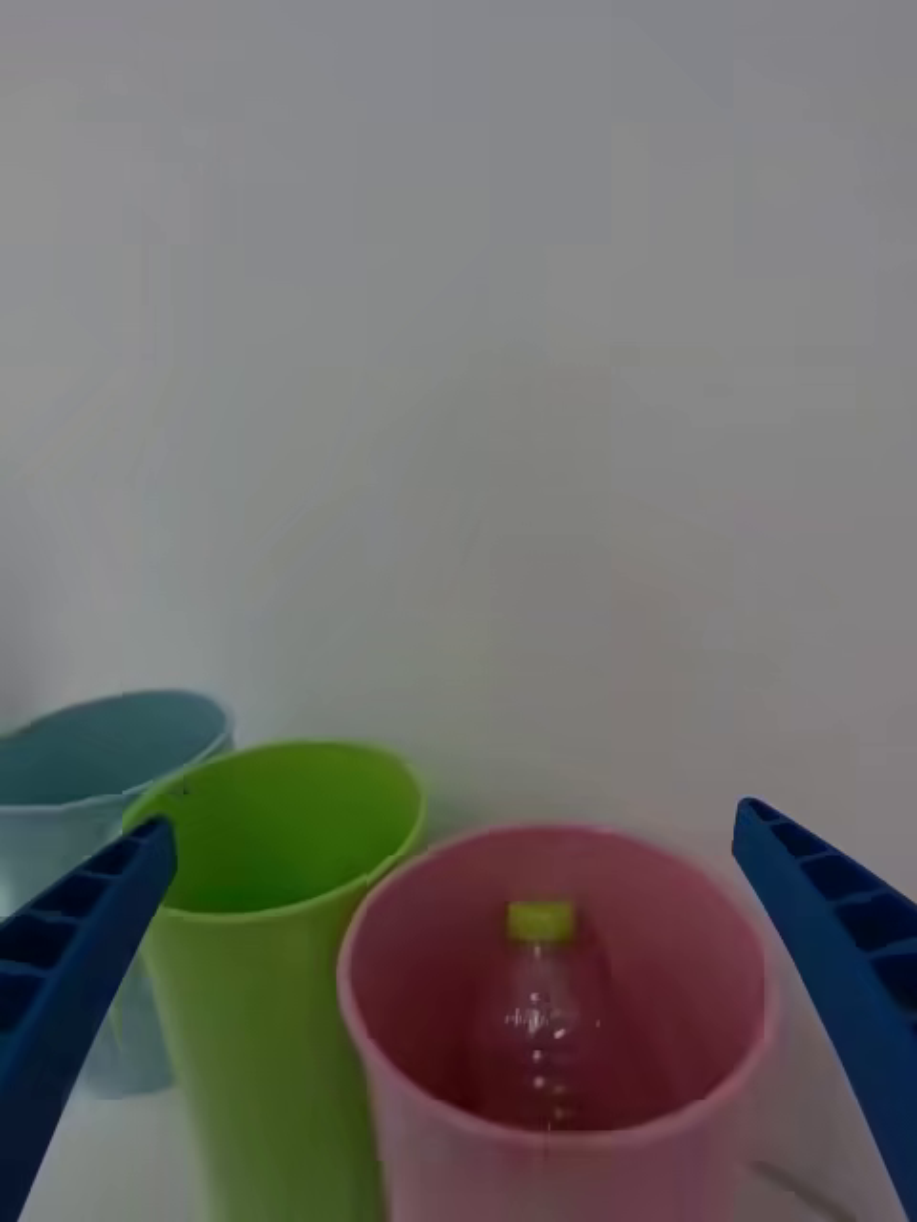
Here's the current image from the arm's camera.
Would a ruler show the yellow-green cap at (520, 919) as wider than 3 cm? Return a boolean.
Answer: false
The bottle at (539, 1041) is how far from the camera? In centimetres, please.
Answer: roughly 34.8 cm
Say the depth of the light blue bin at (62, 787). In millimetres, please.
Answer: roughly 530 mm
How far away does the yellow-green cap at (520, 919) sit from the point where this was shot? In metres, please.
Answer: roughly 0.358 m
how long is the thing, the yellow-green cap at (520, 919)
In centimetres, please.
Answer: roughly 3.2 cm
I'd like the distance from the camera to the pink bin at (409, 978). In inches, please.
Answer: roughly 13.4 in
